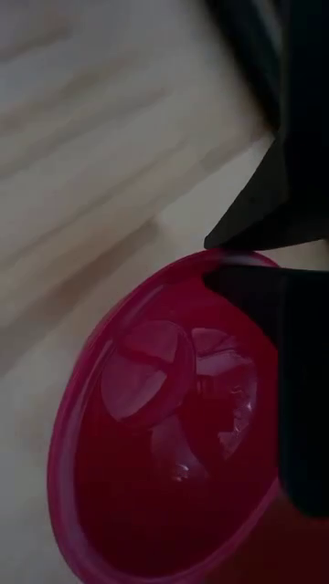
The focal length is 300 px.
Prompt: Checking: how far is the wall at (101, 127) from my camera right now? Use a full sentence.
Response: The wall at (101, 127) sits 17.6 cm from the camera.

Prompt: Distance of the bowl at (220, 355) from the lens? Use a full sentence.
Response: The bowl at (220, 355) has a depth from the camera of 13.2 cm.

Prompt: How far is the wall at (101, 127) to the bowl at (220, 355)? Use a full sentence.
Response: The segment joining the wall at (101, 127) and the bowl at (220, 355) has a length of 14.9 cm.

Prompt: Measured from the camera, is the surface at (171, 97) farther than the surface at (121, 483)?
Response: Yes

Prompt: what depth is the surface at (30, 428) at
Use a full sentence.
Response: Relative to the camera, the surface at (30, 428) sits at a depth of 17.1 cm.

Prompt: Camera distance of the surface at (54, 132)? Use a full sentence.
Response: The surface at (54, 132) lies at roughly 16.7 cm from the camera.

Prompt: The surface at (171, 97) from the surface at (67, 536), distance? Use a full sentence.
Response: The surface at (171, 97) and the surface at (67, 536) are 23.2 cm apart.

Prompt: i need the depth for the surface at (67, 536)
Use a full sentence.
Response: The camera sees the surface at (67, 536) at a depth of 10.0 cm.

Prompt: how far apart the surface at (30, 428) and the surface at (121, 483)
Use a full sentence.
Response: The vector from the surface at (30, 428) to the surface at (121, 483) has a length of 8.2 cm.

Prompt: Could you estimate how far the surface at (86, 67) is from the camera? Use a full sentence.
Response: The distance between the camera and the surface at (86, 67) comes out to 17.2 cm.

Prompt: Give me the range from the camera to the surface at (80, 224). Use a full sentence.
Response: The estimated depth of the surface at (80, 224) from the camera is 17.5 cm.

